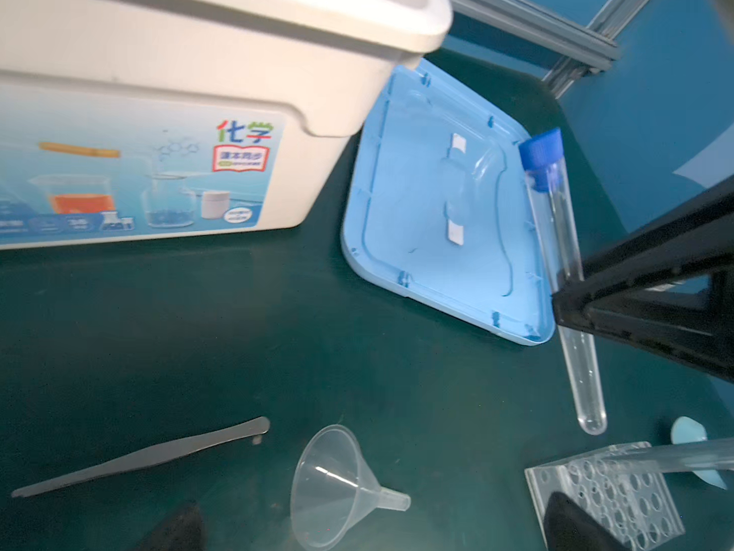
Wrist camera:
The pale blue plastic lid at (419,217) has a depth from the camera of 35.5 centimeters.
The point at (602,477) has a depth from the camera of 27.1 centimeters.
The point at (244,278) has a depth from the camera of 25.3 centimeters.
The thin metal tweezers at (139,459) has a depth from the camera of 18.0 centimeters.
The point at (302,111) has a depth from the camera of 18.2 centimeters.
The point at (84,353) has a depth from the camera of 19.3 centimeters.
